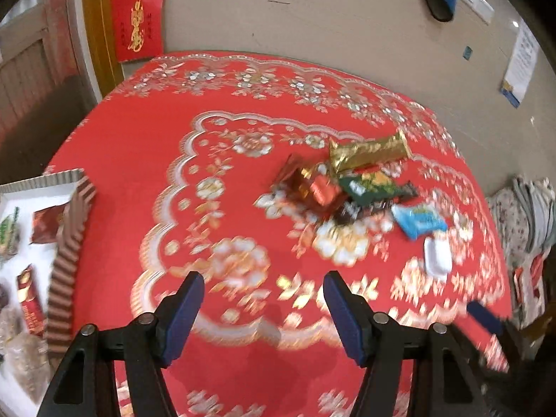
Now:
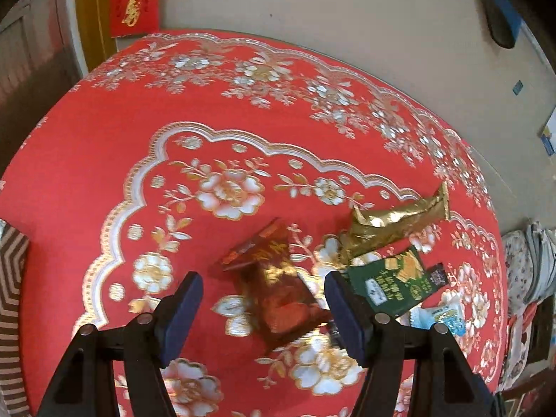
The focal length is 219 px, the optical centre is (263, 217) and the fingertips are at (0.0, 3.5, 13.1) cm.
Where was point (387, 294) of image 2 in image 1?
[366, 189]
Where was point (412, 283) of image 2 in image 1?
[384, 186]
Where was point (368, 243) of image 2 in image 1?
[344, 162]
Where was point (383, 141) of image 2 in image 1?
[350, 113]
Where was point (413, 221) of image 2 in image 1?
[374, 150]
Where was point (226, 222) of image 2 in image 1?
[254, 158]
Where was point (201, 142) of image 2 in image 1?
[226, 121]
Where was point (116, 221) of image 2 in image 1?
[178, 165]
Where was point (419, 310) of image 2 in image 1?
[398, 206]
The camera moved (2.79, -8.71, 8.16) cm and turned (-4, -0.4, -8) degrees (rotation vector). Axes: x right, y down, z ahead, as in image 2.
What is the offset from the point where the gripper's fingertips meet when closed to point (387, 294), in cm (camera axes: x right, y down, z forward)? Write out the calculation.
Same point in image 1: (366, 189)
Lens distortion: too large to triangulate
Depth ≈ 13.6 cm
Right of the camera ≈ 9.3 cm
Down from the camera ≈ 5.7 cm
Offset = (right, down, depth) - fingertips = (9.3, 5.7, 13.6) - (0.0, 3.5, 13.1) = (9.3, 2.2, 0.5) cm
Would the fingertips close on that exact spot? no
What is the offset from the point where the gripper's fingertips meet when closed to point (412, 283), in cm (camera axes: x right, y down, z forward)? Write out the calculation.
Same point in image 1: (384, 186)
Lens distortion: too large to triangulate
Depth ≈ 14.3 cm
Right of the camera ≈ 12.3 cm
Down from the camera ≈ 5.5 cm
Offset = (right, down, depth) - fingertips = (12.3, 5.5, 14.3) - (0.0, 3.5, 13.1) = (12.3, 2.0, 1.2) cm
Would the fingertips close on that exact spot? no
